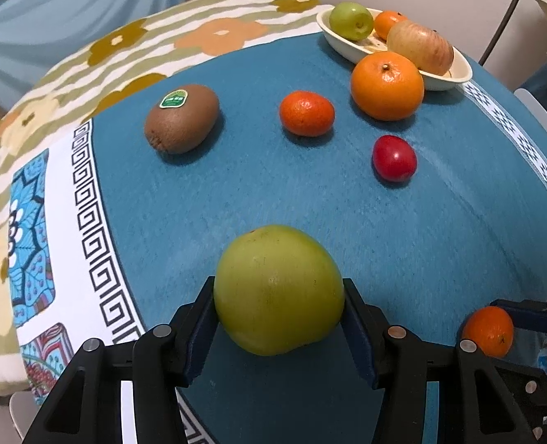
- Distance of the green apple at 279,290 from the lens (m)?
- ~0.084 metres
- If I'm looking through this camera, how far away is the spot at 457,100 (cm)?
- ~21.0 centimetres
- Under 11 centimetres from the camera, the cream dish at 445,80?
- nope
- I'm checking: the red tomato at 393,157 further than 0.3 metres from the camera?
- nope
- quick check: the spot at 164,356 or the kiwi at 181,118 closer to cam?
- the spot at 164,356
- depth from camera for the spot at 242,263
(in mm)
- ~90 millimetres
